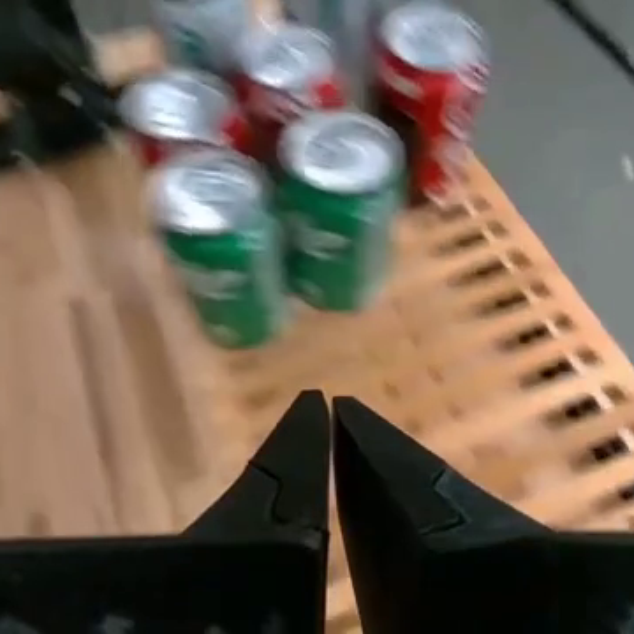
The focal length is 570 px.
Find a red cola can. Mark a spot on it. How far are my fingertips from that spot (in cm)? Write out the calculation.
Where the fingertips would meet: at (343, 413), depth ≈ 10.9 cm
Red cola can: at (430, 46), depth ≈ 31.9 cm
Forward = object depth - fingertip depth = 31.9 - 10.9 = 21.0 cm
Right of the fingertips ≈ 7.0 cm
Down from the fingertips ≈ -17.1 cm
Straight-line distance = sqrt(forward^2 + right^2 + down^2) = sqrt(21.0^2 + 7.0^2 + (-17.1)^2) = 28.0 cm
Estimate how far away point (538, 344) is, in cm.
36.8
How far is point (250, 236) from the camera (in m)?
0.28
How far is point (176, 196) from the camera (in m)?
0.28
